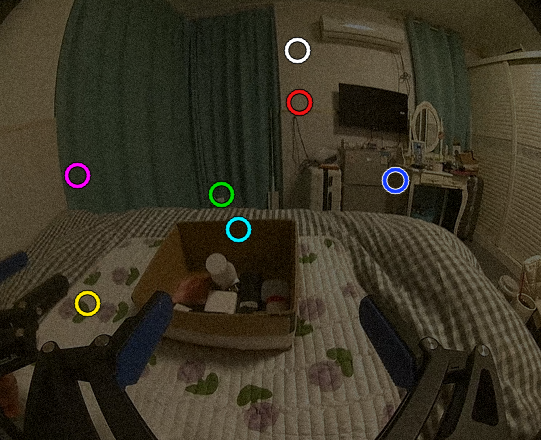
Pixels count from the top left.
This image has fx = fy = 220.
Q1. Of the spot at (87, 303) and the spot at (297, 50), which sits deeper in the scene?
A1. The spot at (297, 50).

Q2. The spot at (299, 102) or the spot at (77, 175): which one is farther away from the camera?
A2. The spot at (299, 102).

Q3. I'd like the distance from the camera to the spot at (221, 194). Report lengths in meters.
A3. 2.38 m.

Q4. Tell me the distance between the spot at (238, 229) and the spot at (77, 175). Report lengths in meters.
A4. 1.06 m.

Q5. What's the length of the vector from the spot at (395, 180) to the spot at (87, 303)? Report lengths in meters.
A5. 2.34 m.

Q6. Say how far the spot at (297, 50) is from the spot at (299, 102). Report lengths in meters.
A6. 0.59 m.

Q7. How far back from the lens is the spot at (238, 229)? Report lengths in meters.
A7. 0.40 m.

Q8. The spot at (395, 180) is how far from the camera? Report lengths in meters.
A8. 1.93 m.

